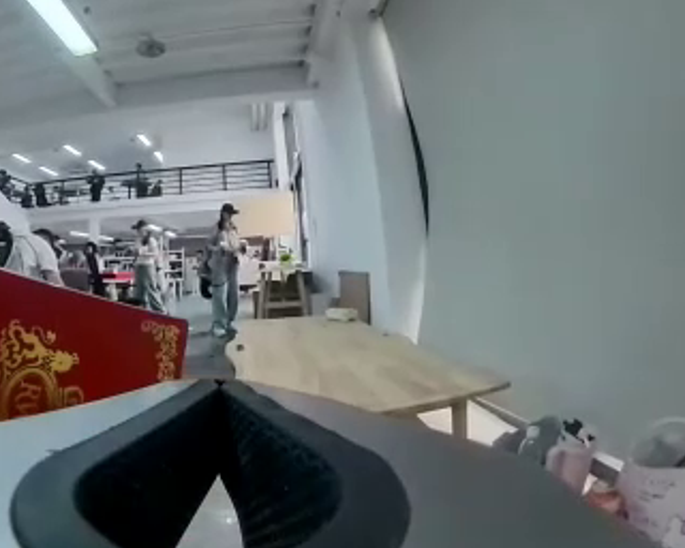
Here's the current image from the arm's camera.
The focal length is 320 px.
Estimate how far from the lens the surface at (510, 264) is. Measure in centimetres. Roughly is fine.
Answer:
126
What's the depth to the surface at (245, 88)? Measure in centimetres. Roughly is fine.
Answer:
253
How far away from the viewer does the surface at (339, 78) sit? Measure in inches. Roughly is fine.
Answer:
82
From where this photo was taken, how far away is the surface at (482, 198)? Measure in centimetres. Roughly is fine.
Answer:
136
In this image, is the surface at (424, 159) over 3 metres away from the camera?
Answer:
no
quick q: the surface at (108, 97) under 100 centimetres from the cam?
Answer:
no
